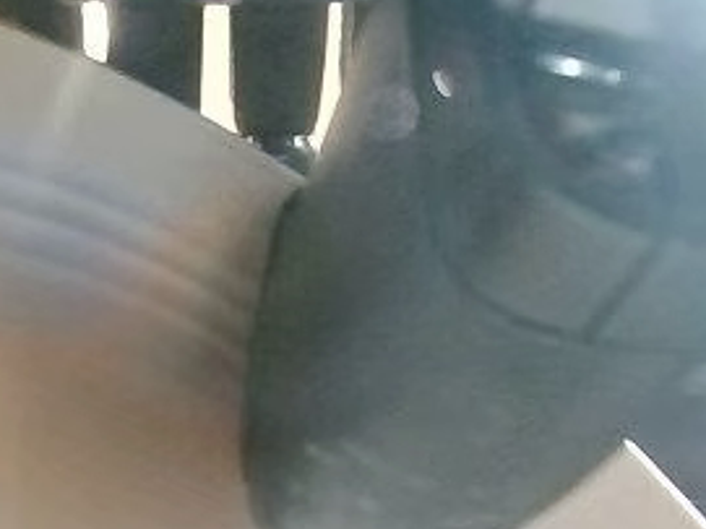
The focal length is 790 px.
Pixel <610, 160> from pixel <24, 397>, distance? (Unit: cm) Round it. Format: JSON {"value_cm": 6}
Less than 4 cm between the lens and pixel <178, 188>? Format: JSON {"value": false}
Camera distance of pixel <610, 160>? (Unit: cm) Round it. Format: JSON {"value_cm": 5}
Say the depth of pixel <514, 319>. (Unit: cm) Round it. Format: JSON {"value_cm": 6}
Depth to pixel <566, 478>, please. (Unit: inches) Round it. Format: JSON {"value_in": 3}
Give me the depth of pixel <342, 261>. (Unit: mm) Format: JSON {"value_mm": 66}
